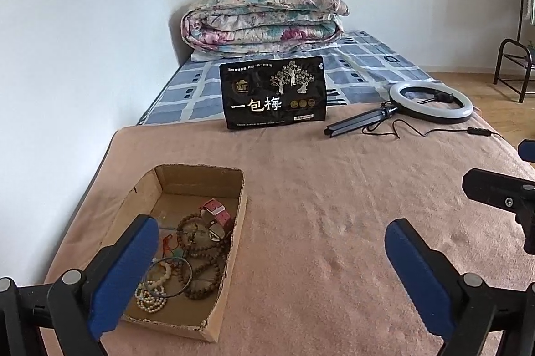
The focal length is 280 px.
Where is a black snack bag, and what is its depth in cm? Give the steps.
Position in the image: (274, 94)
Endpoints: (221, 97), (326, 87)
Apparent size = √((326 - 221)² + (97 - 87)²) = 105 px
Real size ≈ 23.8 cm
Distance from the camera = focal length · real size / apparent size = 280 · 23.8 / 105 = 63.5 cm
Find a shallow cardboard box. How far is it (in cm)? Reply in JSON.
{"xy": [141, 199], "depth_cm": 41.5}
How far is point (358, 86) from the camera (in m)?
0.857
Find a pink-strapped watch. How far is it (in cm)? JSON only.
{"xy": [218, 212], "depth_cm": 35.2}
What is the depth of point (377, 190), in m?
0.450
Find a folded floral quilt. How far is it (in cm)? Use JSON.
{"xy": [264, 21], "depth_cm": 116.4}
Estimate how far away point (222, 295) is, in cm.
26.6
